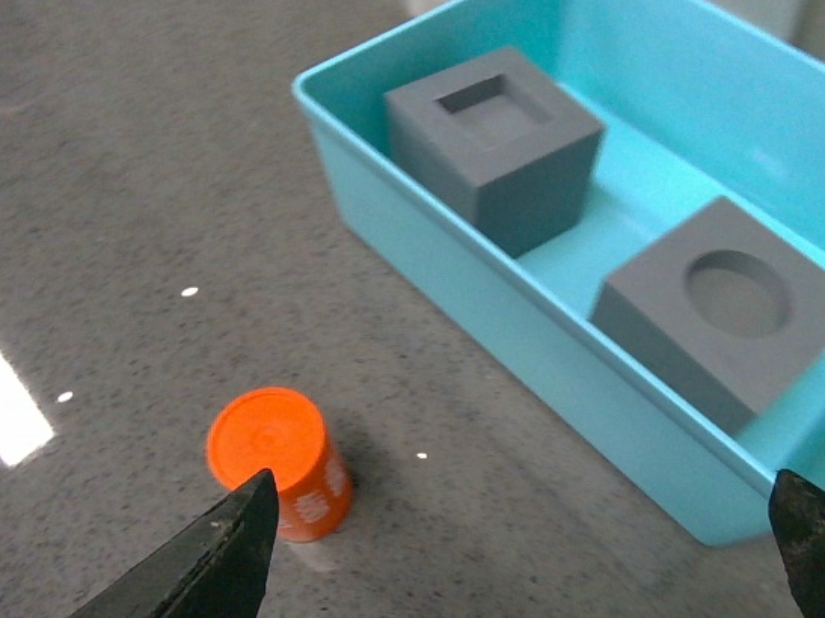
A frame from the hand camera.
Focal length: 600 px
> How far off are the gripper fingertips from the blue box at pixel (712, 110)? [mm] No need to be exact.
approx. 386 millimeters
> how far from the small orange cylinder at pixel (273, 428) are the gripper tips right now
[mm] No need to be exact.
approx. 161 millimeters
> How far would the fingers have to move in a straight line to touch the square-recessed cube at pixel (484, 130)? [mm] No need to be exact.
approx. 289 millimeters
